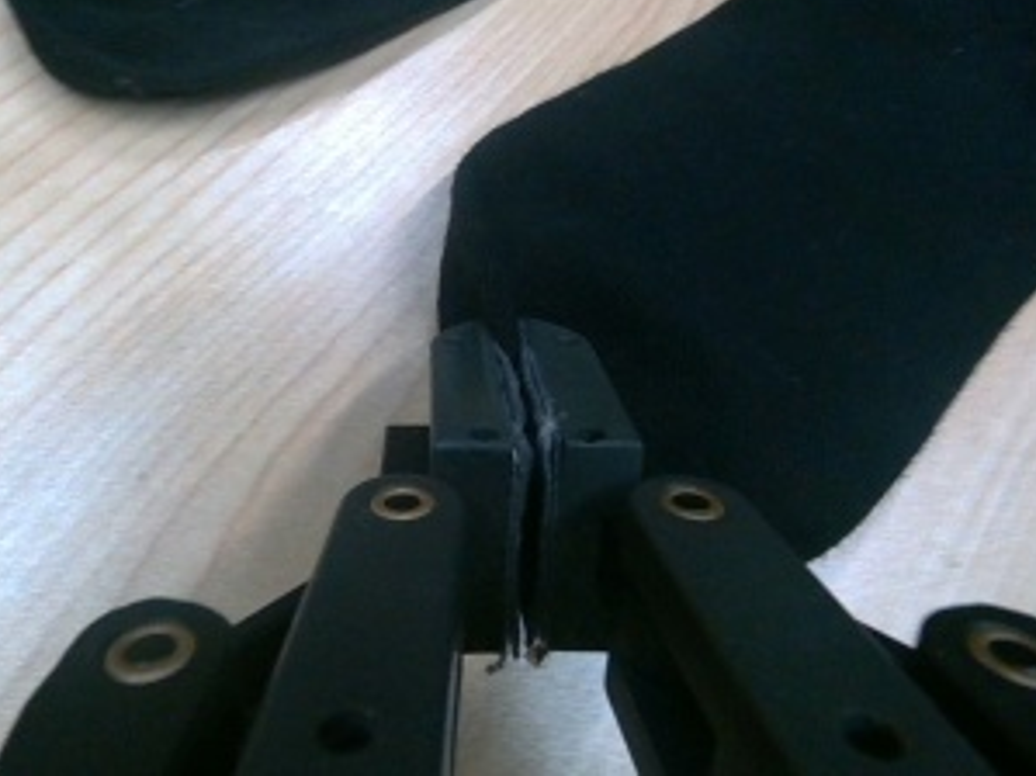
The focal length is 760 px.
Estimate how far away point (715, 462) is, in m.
0.099
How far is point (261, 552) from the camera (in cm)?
10.4
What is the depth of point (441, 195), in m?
0.128
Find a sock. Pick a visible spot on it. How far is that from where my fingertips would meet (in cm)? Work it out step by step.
Where the fingertips would meet: pixel (497, 410), depth ≈ 11.4 cm
Sock: pixel (788, 209), depth ≈ 12.4 cm
Ahead = object depth - fingertip depth = 12.4 - 11.4 = 1.0 cm
Right of the fingertips ≈ 4.9 cm
Down from the fingertips ≈ -3.3 cm
Total distance = √(ahead² + right² + down²) = √(1.0² + 4.9² + (-3.3)²) = 6.0 cm
